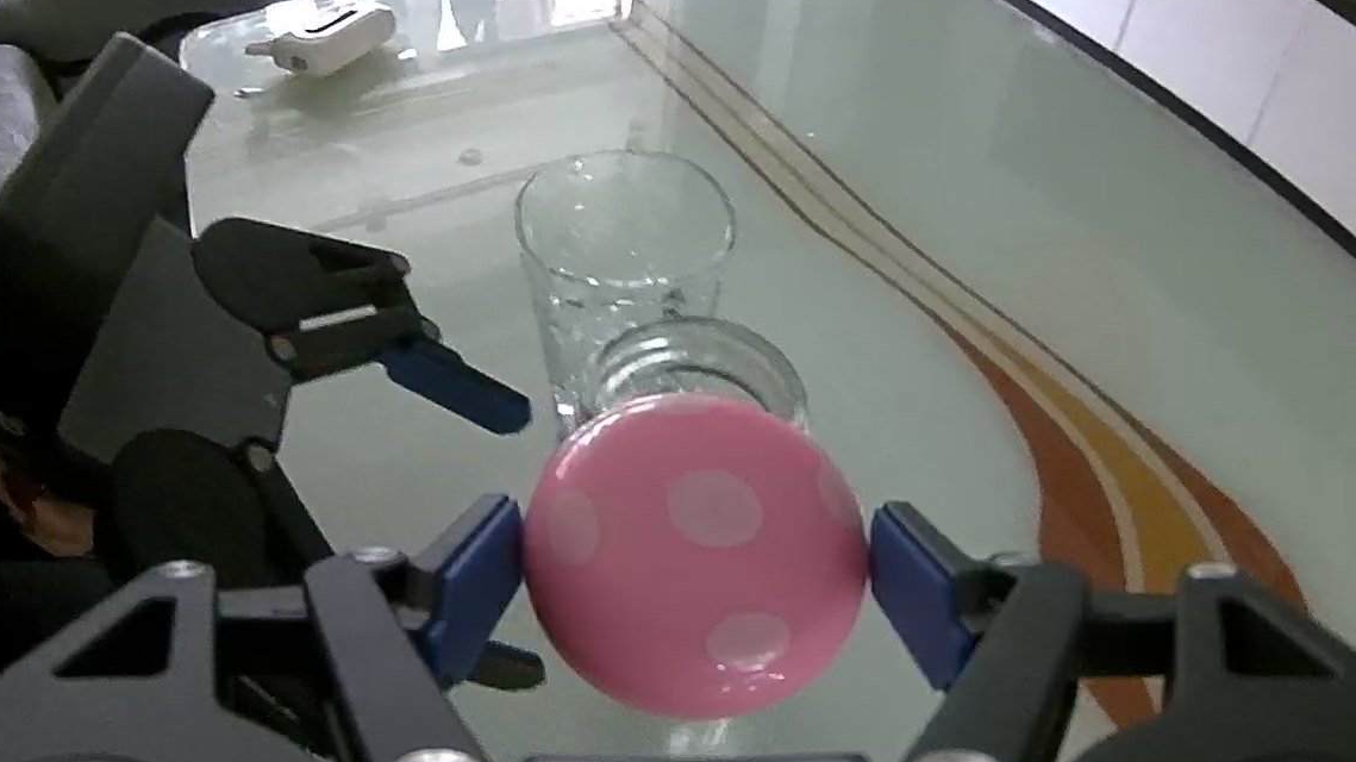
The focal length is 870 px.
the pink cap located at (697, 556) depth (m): 0.117
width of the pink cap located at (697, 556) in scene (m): 0.050
